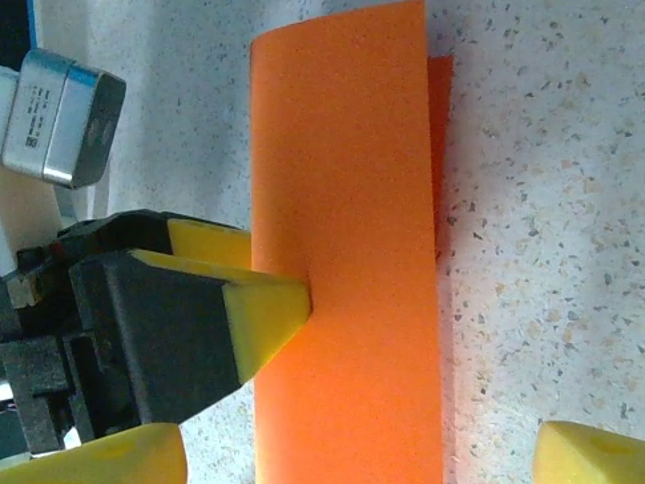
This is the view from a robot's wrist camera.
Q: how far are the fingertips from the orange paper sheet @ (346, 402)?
I'd put it at 10.1cm.

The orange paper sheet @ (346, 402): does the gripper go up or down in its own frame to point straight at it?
You'd move down.

